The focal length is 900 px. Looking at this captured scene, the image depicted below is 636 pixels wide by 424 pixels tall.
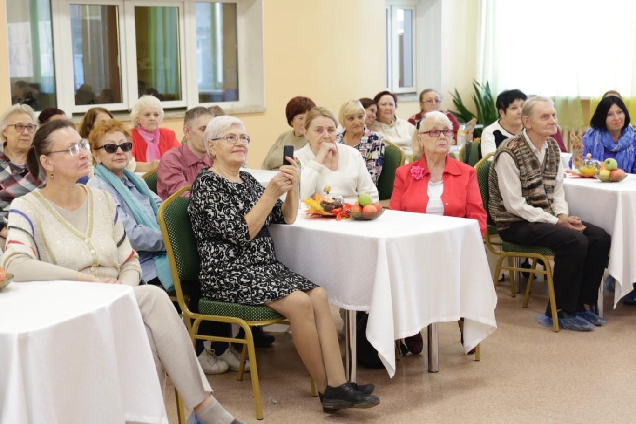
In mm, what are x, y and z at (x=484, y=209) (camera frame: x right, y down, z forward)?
(886, -14, 4804)

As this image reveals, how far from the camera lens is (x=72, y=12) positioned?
287 inches

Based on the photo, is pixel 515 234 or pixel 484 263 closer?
pixel 484 263

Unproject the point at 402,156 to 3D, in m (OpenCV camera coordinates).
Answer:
(0.53, -0.34, 5.59)

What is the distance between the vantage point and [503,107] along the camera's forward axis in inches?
250

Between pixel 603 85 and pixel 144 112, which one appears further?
pixel 603 85

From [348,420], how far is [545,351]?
52.1 inches

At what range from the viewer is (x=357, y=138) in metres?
5.64

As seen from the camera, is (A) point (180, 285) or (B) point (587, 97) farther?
(B) point (587, 97)

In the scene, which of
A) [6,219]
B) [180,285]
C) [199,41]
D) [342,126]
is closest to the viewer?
[180,285]

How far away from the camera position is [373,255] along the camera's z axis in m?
3.64

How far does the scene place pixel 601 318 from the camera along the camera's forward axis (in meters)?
4.94

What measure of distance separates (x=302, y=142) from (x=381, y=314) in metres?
2.67

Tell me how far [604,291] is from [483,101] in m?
4.64

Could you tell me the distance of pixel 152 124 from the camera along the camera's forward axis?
6580mm

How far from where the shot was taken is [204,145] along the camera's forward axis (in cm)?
446

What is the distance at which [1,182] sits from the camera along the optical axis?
15.0ft

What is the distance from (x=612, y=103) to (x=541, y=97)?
1012 mm

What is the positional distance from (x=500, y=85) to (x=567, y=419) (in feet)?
22.2

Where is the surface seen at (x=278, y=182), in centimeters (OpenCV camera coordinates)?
(-16, -12, 364)

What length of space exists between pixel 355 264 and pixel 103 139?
123cm

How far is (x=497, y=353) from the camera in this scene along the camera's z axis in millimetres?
4431

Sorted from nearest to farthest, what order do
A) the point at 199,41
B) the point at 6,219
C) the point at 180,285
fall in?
the point at 180,285 → the point at 6,219 → the point at 199,41
